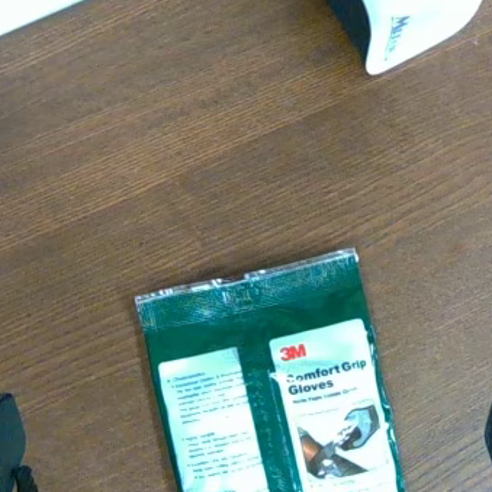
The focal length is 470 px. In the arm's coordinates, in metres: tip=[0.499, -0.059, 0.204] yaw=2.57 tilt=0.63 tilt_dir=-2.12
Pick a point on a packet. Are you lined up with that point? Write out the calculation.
Packet: at (261, 338)
Where the gripper would land if it went straight down: (262, 361)
Gap right in the image ≈ 0.000 m
Gap up in the image ≈ 0.013 m
Image right, in the arm's axes = (cos(yaw), sin(yaw)) = (cos(2.57), sin(2.57)) = (-0.841, 0.541)
Image up, in the arm's axes = (-sin(yaw), cos(yaw)) = (-0.541, -0.841)
Move = gap right × image right + gap up × image up = 0.000 × (-0.841, 0.541) + 0.013 × (-0.541, -0.841) = (-0.007, -0.011) m
New position = tip + move = (0.499, -0.059) + (-0.007, -0.011) = (0.492, -0.070) m
Distance to move = √((-0.007)² + (-0.011)²) = 0.013 m
Lined up (within 0.02 m)? 0.013 < 0.02, so yes
